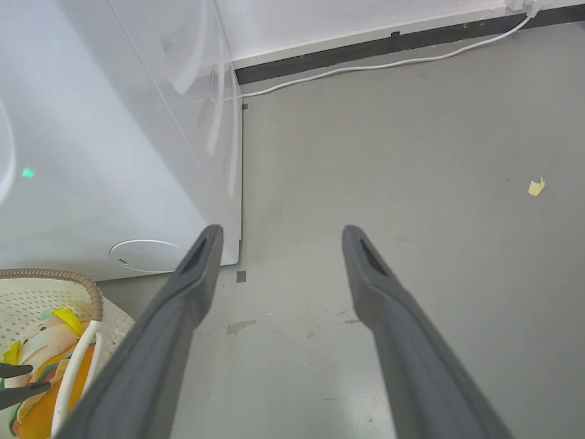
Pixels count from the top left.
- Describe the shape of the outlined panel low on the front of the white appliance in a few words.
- A flattened oval
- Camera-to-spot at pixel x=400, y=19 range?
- 68.4 centimetres.
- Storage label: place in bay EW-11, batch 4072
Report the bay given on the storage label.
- The bay is EW-11.
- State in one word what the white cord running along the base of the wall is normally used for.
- Power
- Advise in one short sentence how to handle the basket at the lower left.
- Lift it by its handles and keep it upright so the contents don't spill out.
